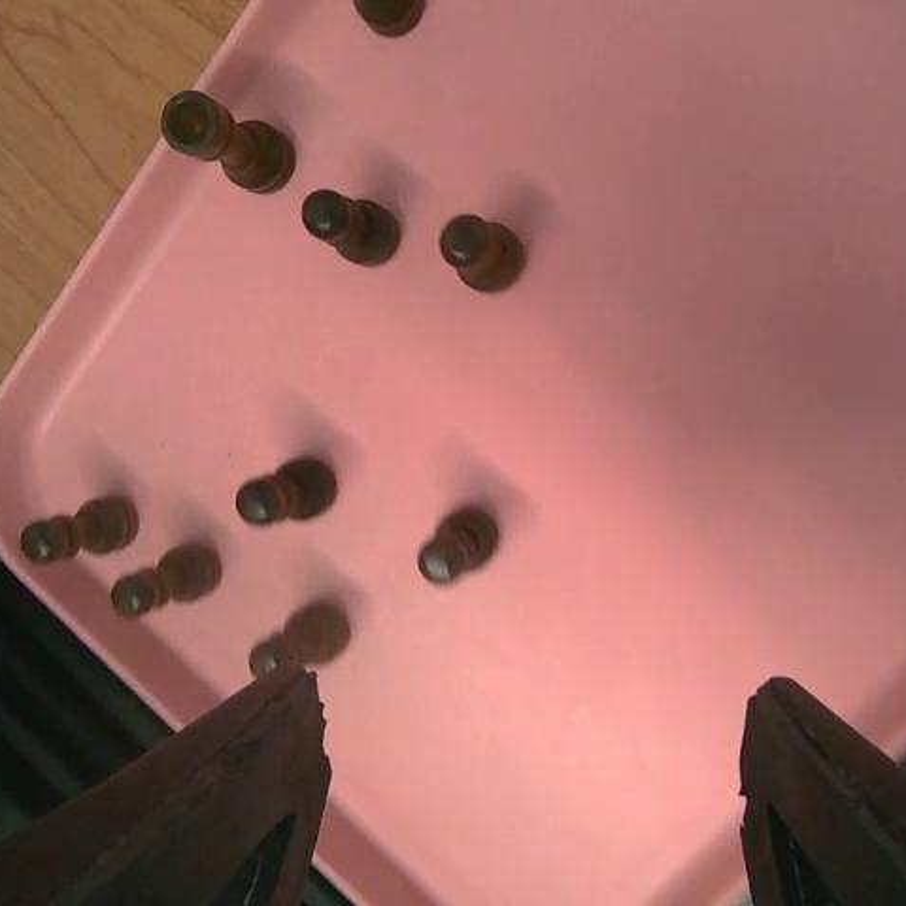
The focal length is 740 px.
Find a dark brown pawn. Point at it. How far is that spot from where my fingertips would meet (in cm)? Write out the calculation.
Where the fingertips would meet: at (539, 713), depth ≈ 9.5 cm
Dark brown pawn: at (255, 155), depth ≈ 17.2 cm
Ahead = object depth - fingertip depth = 17.2 - 9.5 = 7.7 cm
Right of the fingertips ≈ -6.6 cm
Down from the fingertips ≈ -10.3 cm
Straight-line distance = √(ahead² + right² + down²) = √(7.7² + (-6.6)² + (-10.3)²) = 14.5 cm
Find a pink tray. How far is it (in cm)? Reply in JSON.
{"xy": [788, 414], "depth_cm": 16.6}
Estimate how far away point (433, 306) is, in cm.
18.0
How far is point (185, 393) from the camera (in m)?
0.19
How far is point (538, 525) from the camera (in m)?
0.18
